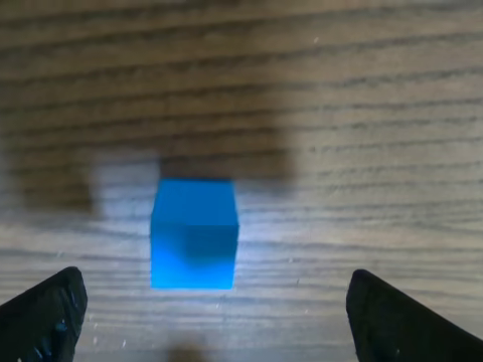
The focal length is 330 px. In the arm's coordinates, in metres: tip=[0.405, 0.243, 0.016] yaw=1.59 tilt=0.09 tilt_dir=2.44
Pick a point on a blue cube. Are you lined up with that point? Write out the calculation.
Blue cube: pixel (194, 233)
Going straight down, the gripper lands at: (217, 275)
Offset right in the picture ≈ -0.007 m
Offset up in the picture ≈ 0.015 m
Picture right, in the arm's axes = (cos(yaw), sin(yaw)) = (cos(1.59), sin(1.59)) = (-0.019, 1.000)
Picture up, in the arm's axes = (-sin(yaw), cos(yaw)) = (-1.000, -0.019)
Move = offset right * picture right + offset up * picture up = -0.007 * (-0.019, 1.000) + 0.015 * (-1.000, -0.019) = (-0.015, -0.007) m
New position = tip + move = (0.405, 0.243) + (-0.015, -0.007) = (0.390, 0.236) m
Distance to move = sqrt((-0.015)^2 + (-0.007)^2) = 0.017 m
Lined up (within 0.02 m)? 0.017 < 0.02, so yes
